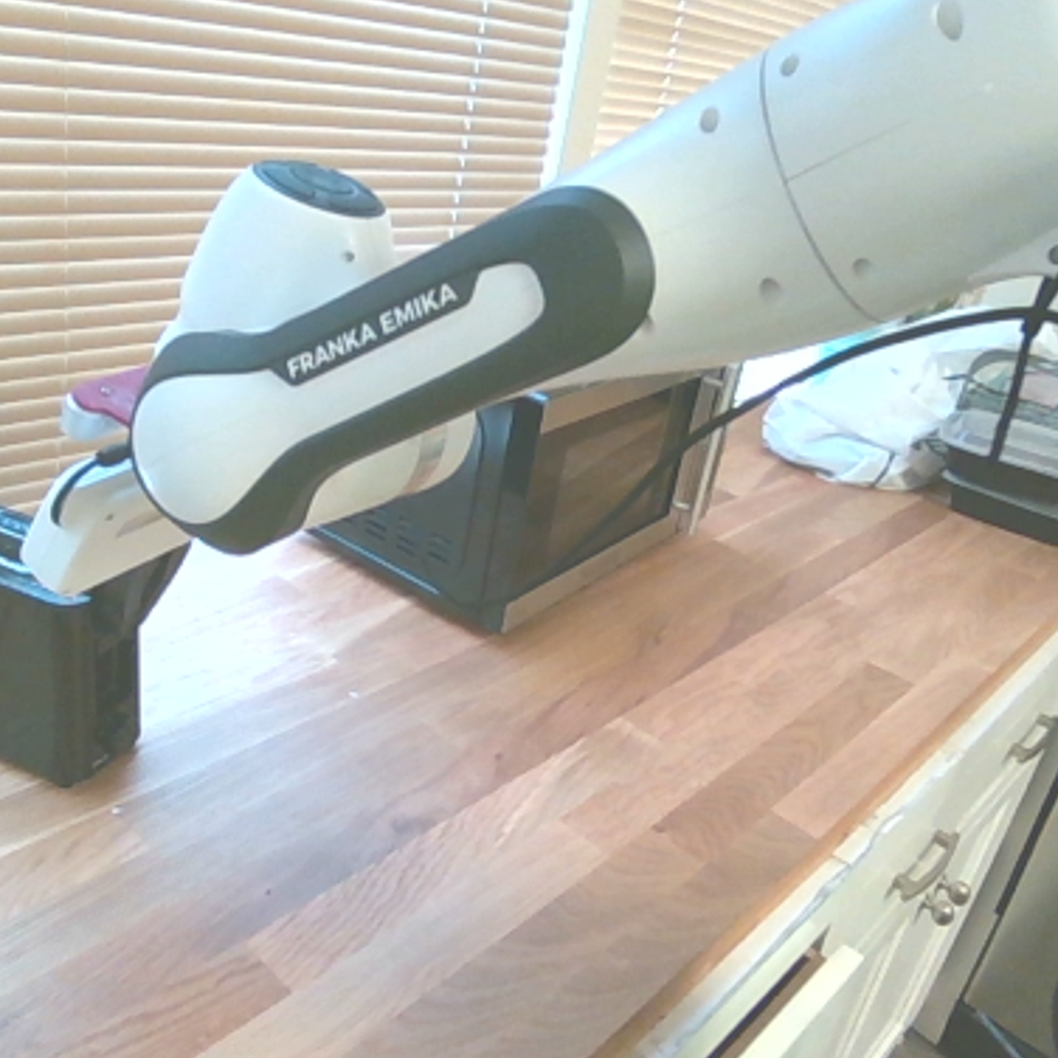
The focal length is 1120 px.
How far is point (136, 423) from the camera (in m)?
0.488
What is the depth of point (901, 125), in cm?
34.7
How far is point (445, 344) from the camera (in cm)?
41.2
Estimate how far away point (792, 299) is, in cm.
39.1
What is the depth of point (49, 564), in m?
0.603
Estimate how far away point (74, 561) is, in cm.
59.7
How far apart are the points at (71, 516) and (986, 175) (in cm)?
45.3
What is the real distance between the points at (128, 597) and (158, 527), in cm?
8.9
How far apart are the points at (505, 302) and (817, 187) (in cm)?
11.1
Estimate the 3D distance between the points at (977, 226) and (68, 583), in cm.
47.3
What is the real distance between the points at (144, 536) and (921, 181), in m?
0.452
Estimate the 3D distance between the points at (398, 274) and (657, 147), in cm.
10.4
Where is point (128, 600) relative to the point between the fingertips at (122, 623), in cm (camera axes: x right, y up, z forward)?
1.4, 1.7, -3.4
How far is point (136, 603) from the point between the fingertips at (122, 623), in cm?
4.1
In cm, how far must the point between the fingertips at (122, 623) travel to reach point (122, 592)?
4.2
